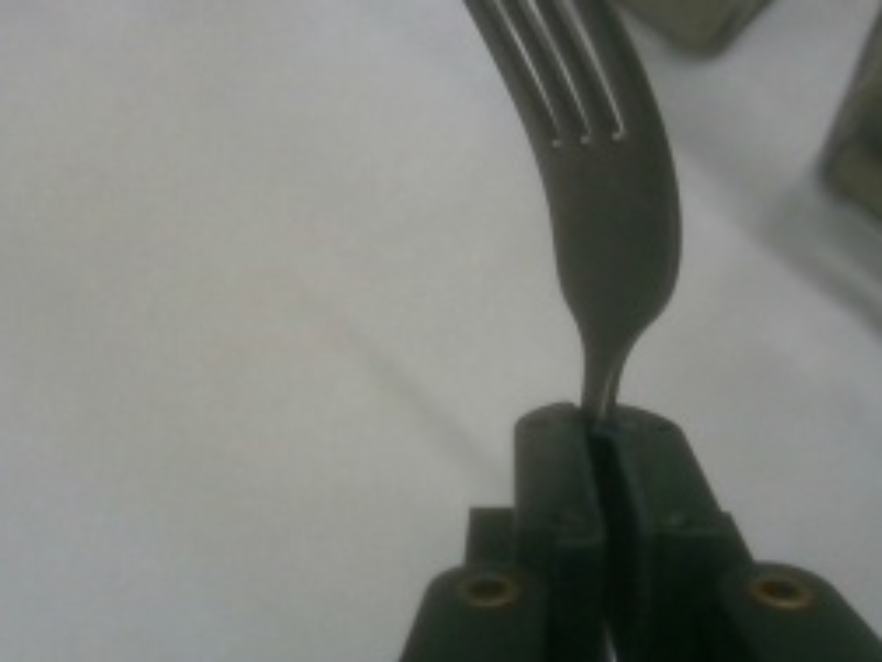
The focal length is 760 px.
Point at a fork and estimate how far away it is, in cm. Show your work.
Position in the image: (554, 33)
Opposite edges: (552, 204), (670, 170)
Size in the image = √((670 - 552)² + (204 - 170)²) = 123 px
Physical size ≈ 1.5 cm
Depth = focal length × physical size / size in the image = 760 × 1.5 / 123 = 9.3 cm
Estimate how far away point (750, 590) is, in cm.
6.8
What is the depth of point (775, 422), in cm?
18.6
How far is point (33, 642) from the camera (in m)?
0.19
